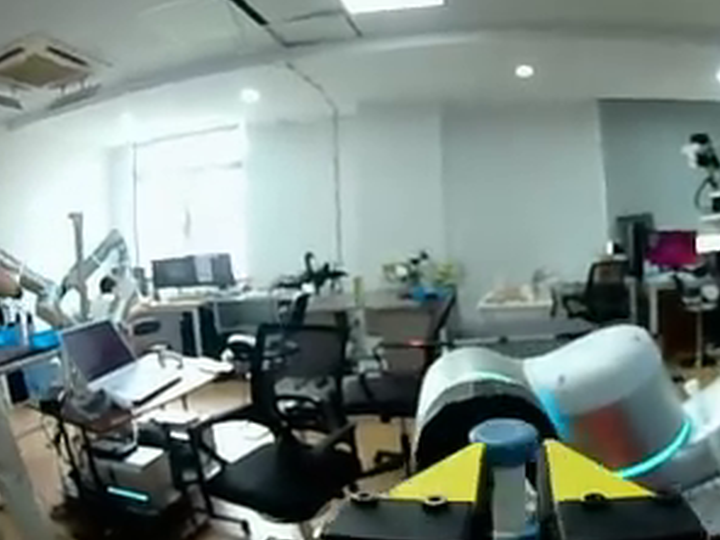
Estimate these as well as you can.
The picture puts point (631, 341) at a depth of 1.2 ft.
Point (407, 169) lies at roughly 15.9 ft from the camera.
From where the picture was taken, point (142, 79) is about 12.4 ft away.
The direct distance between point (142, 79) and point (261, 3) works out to 5.1 ft.
